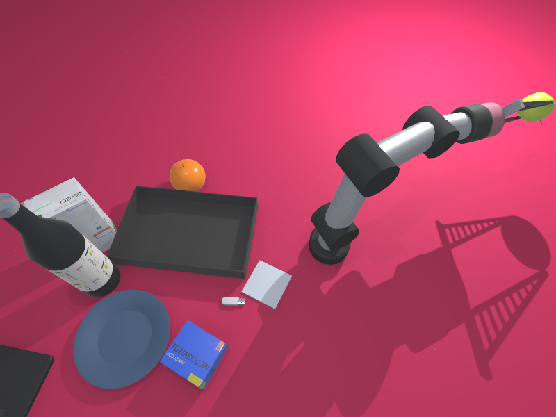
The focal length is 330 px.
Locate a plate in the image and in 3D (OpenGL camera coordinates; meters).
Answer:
(121, 339), at (-0.296, -0.249, -0.633)

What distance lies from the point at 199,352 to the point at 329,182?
481mm

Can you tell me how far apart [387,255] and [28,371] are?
2.374ft

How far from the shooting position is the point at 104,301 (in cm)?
66.0

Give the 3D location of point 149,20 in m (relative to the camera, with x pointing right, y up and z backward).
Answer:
(-0.466, 0.683, -1.210)

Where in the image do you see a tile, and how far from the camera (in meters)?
[267,284], 0.689 meters

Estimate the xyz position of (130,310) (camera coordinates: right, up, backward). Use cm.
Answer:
(-29.3, -20.2, -66.2)

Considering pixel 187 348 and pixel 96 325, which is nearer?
pixel 187 348

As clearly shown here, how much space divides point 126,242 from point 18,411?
0.34 m

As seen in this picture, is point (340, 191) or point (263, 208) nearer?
point (340, 191)

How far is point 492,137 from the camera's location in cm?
90.6

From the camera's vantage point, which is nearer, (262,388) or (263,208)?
(262,388)

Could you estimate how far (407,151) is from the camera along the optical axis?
1.757ft

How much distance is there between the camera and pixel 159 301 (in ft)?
2.16

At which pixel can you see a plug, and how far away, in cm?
(233,301), 66.7 cm

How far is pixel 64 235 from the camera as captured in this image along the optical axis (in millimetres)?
528

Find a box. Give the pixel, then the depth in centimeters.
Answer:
(194, 354), 58.2 centimeters

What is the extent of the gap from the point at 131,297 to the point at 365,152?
1.724ft

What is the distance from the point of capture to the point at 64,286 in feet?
2.27

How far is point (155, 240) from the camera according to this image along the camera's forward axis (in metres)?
0.74

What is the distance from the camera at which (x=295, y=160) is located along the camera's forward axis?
86.7 centimetres
